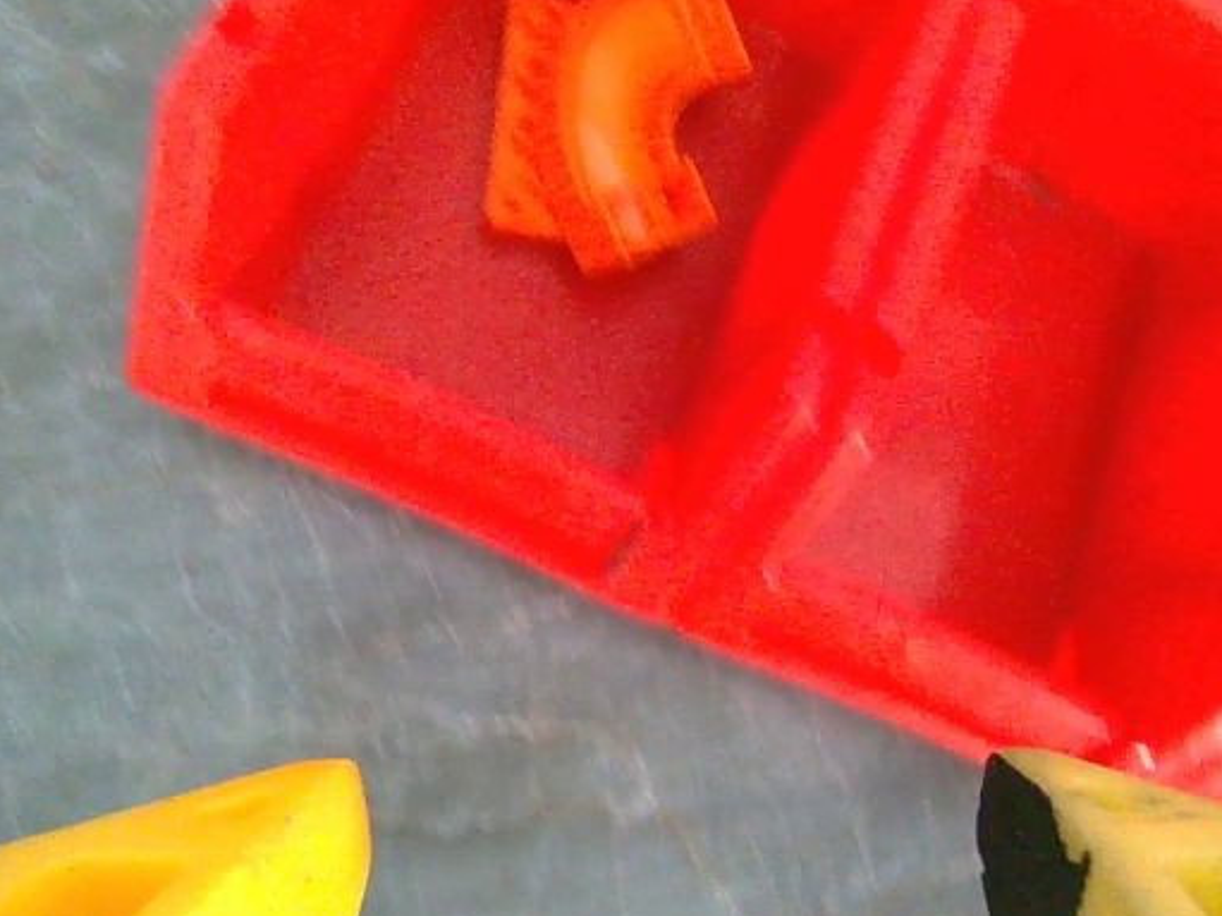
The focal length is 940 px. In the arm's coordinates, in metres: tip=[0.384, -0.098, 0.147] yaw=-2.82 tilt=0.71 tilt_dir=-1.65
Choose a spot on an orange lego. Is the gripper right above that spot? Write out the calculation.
Orange lego: at (606, 68)
Going straight down, the gripper lands at: (490, 711)
Offset right in the picture: about 0.020 m
Offset up in the picture: about 0.151 m
Picture right, in the arm's axes = (cos(yaw), sin(yaw)) = (cos(-2.82), sin(-2.82)) = (-0.949, -0.316)
Picture up, in the arm's axes = (-sin(yaw), cos(yaw)) = (0.316, -0.949)
Move = offset right * picture right + offset up * picture up = 0.020 * (-0.949, -0.316) + 0.151 * (0.316, -0.949) = (0.029, -0.150) m
Target = tip + move = (0.384, -0.098) + (0.029, -0.150) = (0.413, -0.248) m
Distance to move = sqrt(0.029^2 + (-0.150)^2) = 0.153 m
Lined up (within 0.02 m)? 0.153 >= 0.02, so no
